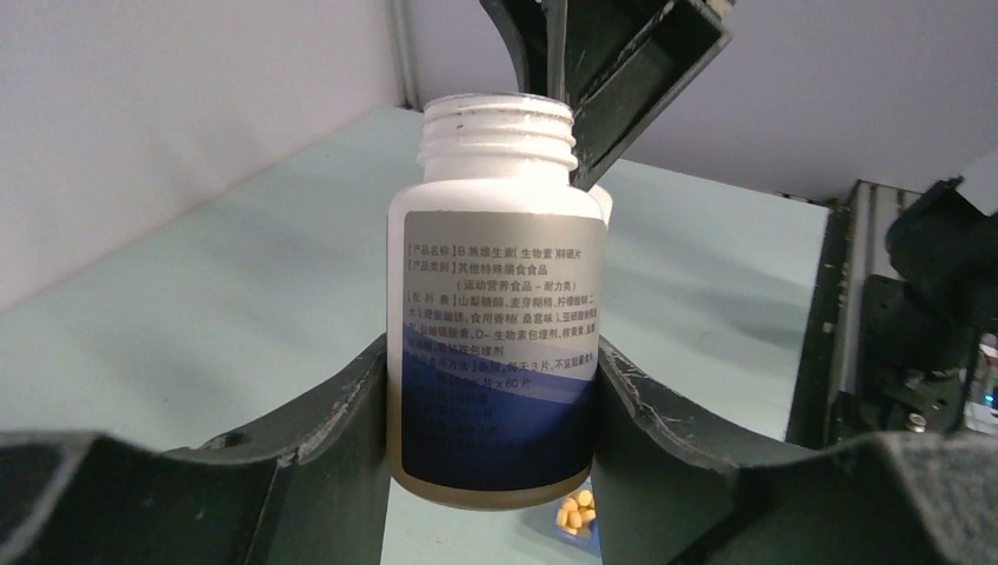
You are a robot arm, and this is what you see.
Along its longest axis, the uncapped white bottle measures 8.4 cm.
